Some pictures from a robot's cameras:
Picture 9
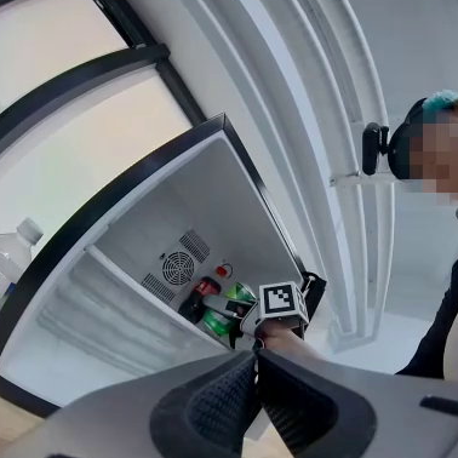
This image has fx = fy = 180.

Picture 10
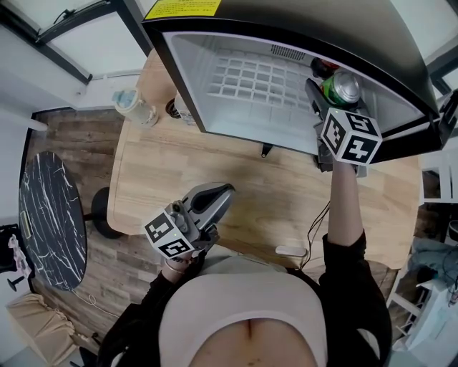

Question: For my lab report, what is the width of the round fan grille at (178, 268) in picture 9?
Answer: ~8.1 centimeters

